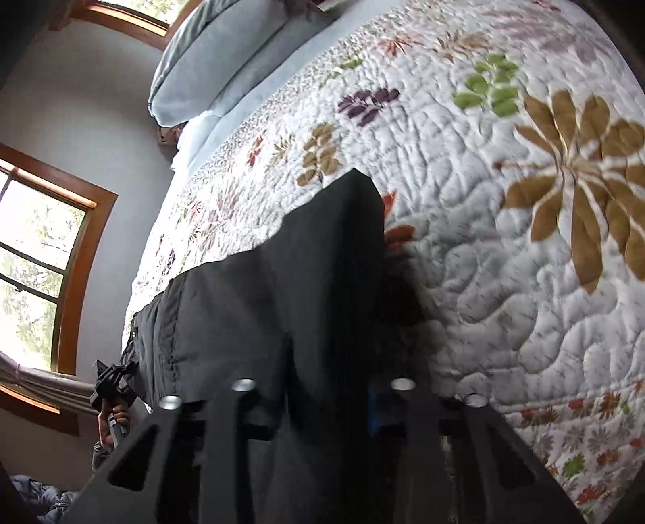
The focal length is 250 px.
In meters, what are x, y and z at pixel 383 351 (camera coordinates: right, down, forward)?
(0.034, 0.042, 0.128)

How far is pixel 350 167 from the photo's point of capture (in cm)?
19.7

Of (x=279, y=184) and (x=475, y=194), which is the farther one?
(x=279, y=184)

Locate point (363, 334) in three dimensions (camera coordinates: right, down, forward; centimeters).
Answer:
(1.7, 2.5, 10.0)

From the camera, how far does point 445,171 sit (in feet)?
0.427

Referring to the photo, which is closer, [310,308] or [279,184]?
[310,308]

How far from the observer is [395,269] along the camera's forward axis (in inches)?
5.46

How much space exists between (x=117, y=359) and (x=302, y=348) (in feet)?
5.803

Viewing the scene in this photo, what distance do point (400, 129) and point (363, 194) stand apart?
9.4 centimetres

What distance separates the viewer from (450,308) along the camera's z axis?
0.361 ft

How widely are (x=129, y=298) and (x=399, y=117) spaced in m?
1.804

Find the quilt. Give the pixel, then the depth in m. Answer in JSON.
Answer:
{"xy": [504, 242], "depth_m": 0.096}

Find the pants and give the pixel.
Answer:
(282, 290)

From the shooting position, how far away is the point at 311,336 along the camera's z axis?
10.1 centimetres

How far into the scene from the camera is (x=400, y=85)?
181 mm

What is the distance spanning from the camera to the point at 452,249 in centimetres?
11.6

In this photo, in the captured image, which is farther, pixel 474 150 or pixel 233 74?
pixel 233 74

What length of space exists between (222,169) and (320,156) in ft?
1.411

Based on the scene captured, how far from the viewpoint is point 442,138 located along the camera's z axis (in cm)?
13.8
